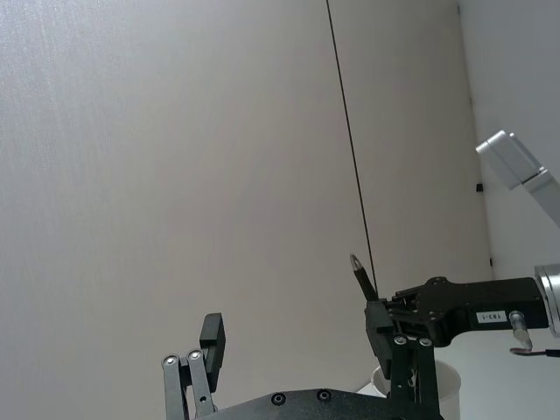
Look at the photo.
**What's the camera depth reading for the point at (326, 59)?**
53.7 cm

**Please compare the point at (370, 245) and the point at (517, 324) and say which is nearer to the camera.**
the point at (517, 324)

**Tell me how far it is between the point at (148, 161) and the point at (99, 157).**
4.8 cm

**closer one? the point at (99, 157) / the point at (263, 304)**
the point at (99, 157)

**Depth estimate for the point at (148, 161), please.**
37.2 cm

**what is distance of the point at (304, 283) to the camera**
49.4 cm

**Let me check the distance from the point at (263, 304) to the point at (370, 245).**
22.6 cm

